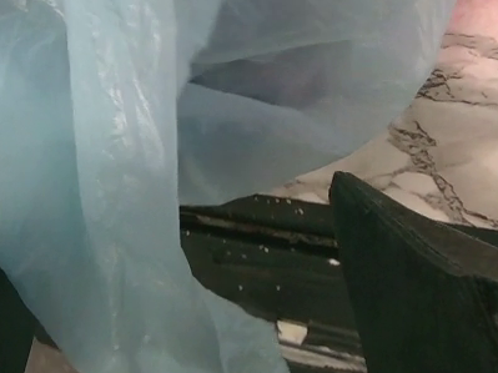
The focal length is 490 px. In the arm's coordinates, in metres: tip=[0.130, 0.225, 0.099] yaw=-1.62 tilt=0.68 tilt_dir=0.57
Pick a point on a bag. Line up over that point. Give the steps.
Bag: at (101, 134)
Going straight down, the gripper lands at: (269, 120)
Gap right in the image: about -0.009 m
Gap up in the image: about 0.027 m, after correcting for the viewing angle (in raw pixels, the point is below the landing spot)
Image right, in the arm's axes = (cos(yaw), sin(yaw)) = (cos(-1.62), sin(-1.62)) = (-0.049, -0.999)
Image up, in the arm's axes = (-sin(yaw), cos(yaw)) = (0.999, -0.049)
Move = gap right * image right + gap up * image up = -0.009 * (-0.049, -0.999) + 0.027 * (0.999, -0.049) = (0.027, 0.008) m
Goal = tip + move = (0.130, 0.225) + (0.027, 0.008) = (0.157, 0.233) m
Distance to move = sqrt(0.027^2 + 0.008^2) = 0.028 m
Lined up before the move (within 0.02 m)? 0.028 >= 0.02, so no
